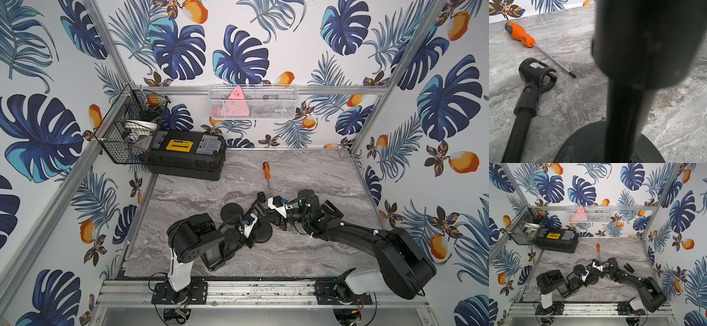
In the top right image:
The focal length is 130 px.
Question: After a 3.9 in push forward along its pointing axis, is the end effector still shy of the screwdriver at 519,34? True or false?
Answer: True

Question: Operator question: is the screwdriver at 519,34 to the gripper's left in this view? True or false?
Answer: True

